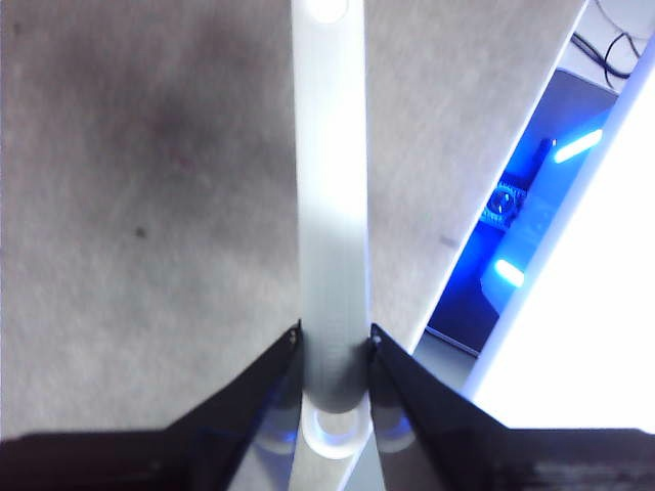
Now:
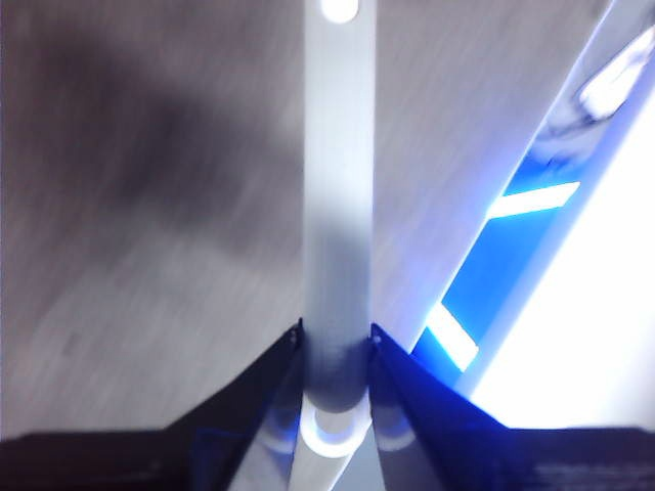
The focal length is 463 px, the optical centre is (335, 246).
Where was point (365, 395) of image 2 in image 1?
moved
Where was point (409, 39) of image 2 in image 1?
out of view
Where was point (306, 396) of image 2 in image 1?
moved
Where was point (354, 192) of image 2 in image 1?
moved
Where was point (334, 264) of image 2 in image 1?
moved
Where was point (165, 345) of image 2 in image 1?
[227, 227]
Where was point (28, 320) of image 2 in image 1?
[102, 209]
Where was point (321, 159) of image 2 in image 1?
moved
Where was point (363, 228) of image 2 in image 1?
moved
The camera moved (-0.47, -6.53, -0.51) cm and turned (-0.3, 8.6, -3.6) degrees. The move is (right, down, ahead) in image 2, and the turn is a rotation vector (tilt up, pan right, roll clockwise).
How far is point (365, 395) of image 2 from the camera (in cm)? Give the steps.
In image 1: it moved, so can't triangulate
Depth by eye ≈ 11.9 cm
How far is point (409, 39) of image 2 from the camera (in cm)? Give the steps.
In image 1: out of view, so can't triangulate
Depth by eye ≈ 23.0 cm
